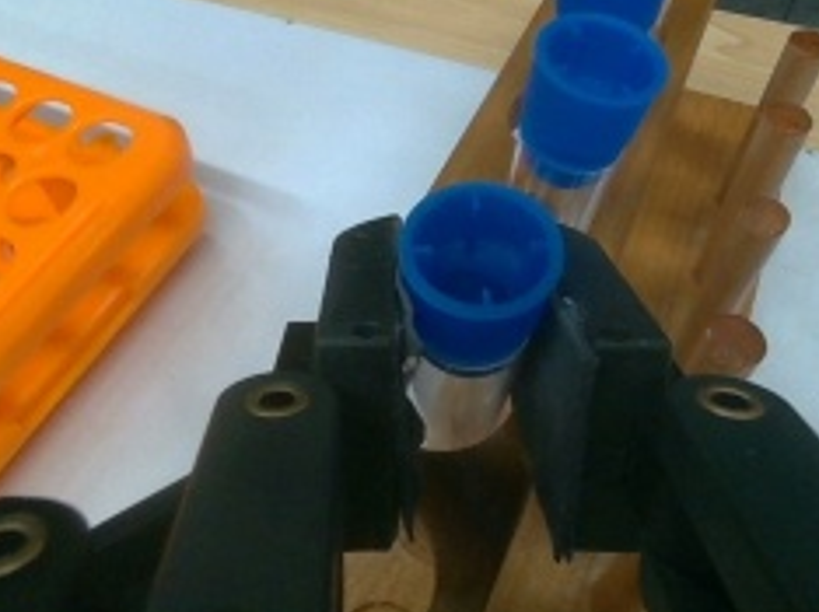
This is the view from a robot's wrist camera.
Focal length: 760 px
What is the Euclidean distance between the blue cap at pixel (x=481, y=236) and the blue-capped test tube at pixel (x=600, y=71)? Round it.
0.03 metres
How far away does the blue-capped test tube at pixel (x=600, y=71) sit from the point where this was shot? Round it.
0.10 metres
